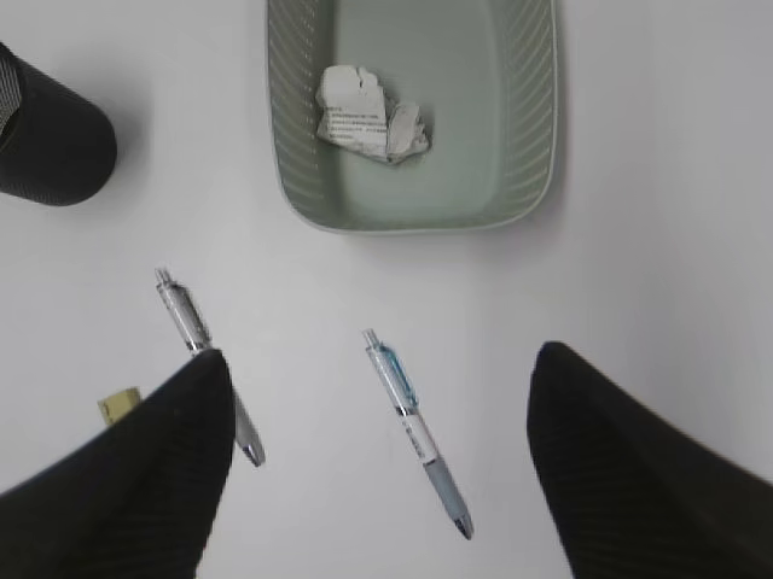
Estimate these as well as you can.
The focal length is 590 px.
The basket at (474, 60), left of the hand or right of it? Right
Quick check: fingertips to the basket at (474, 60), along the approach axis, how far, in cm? 31.7 cm
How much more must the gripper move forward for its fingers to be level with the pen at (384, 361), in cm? 22.7 cm
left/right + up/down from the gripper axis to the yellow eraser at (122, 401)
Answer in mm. 165 mm to the left; 167 mm down
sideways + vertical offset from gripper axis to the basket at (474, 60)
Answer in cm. 6.7 cm to the right; 3.4 cm up
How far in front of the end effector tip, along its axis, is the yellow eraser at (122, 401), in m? 0.222 m
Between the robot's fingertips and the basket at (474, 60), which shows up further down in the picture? The robot's fingertips
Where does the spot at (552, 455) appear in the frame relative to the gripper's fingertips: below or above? Below
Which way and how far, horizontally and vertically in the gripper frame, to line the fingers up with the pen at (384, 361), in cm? 0.5 cm to the right; 14.3 cm down
